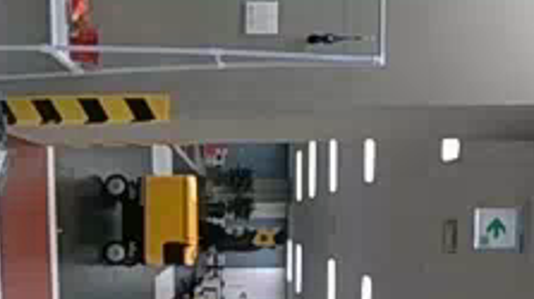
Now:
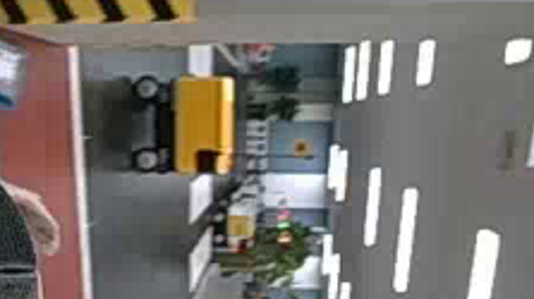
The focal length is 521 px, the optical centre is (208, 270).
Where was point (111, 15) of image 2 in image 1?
[93, 117]
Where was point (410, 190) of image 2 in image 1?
[365, 277]
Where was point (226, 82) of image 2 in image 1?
[190, 179]
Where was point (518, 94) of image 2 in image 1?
[454, 187]
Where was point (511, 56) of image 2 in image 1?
[446, 154]
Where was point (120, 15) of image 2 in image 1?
[104, 116]
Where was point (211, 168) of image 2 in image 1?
[179, 259]
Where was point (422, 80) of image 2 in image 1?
[368, 177]
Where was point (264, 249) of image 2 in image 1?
out of view
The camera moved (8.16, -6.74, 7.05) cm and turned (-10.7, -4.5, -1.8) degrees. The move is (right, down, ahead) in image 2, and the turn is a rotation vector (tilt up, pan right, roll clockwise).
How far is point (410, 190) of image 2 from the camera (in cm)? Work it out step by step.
Same point in image 1: (365, 277)
Lens distortion: small
Without the rotation = (365, 277) rotated by (10.7, 4.5, 1.8) degrees = (415, 183)
Shift in y = 183 - 190 = -7 px, too small to triangulate
Depth: about 621.7 cm
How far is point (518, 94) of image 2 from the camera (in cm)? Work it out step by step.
Same point in image 1: (454, 187)
Lens distortion: small
Without the rotation = (454, 187) rotated by (10.7, 4.5, 1.8) degrees = (524, 86)
Shift in y = 86 - 94 = -8 px, too small to triangulate
Depth: about 346.5 cm
